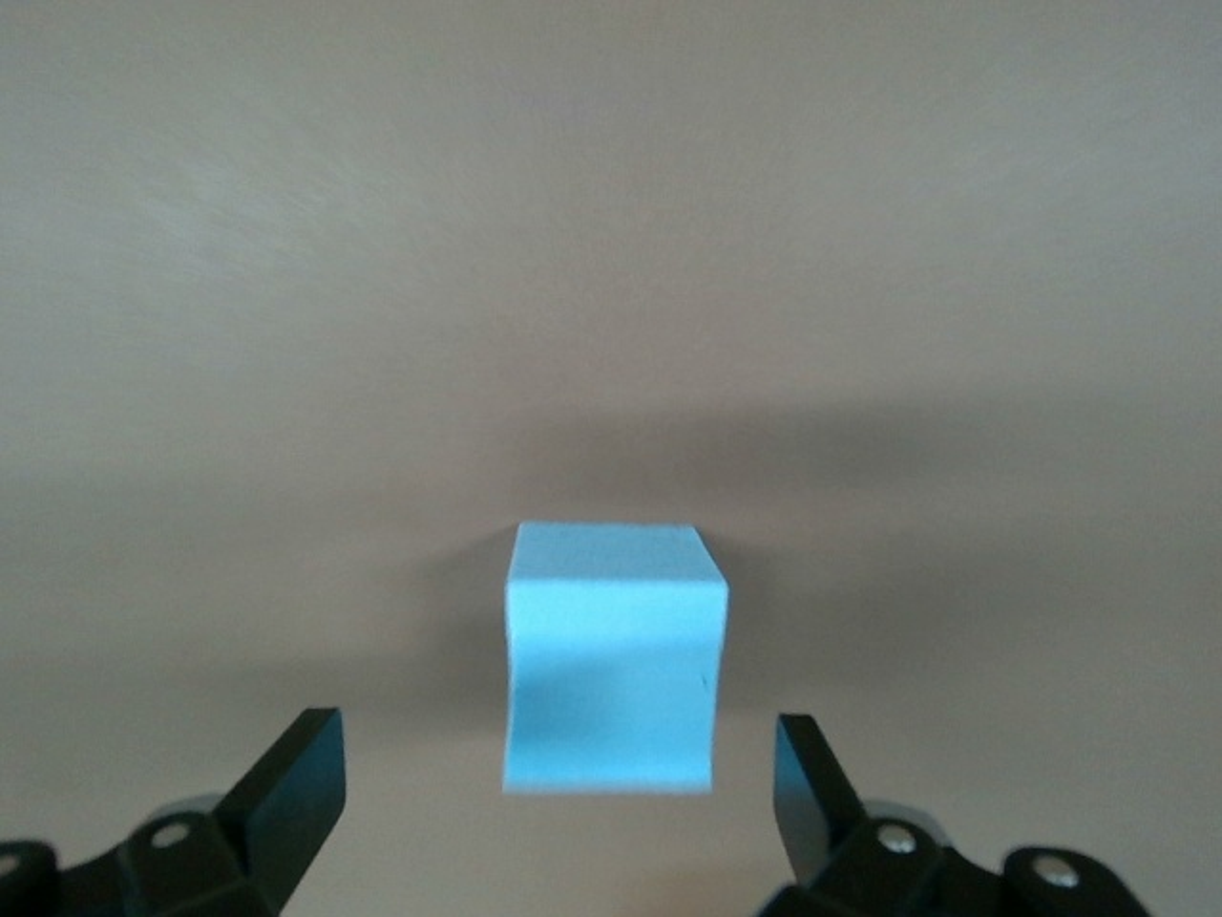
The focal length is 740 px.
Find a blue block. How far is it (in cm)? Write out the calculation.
Position in the image: (615, 660)
Opposite edges: (508, 656), (720, 659)
Apparent span = √((720 - 508)² + (659 - 656)²) = 212 px
Physical span ≈ 5.7 cm
Depth = focal length × physical span / apparent span = 740 × 5.7 / 212 = 19.9 cm
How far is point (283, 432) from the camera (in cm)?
24.8
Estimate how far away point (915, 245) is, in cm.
25.1
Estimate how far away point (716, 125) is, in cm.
24.0
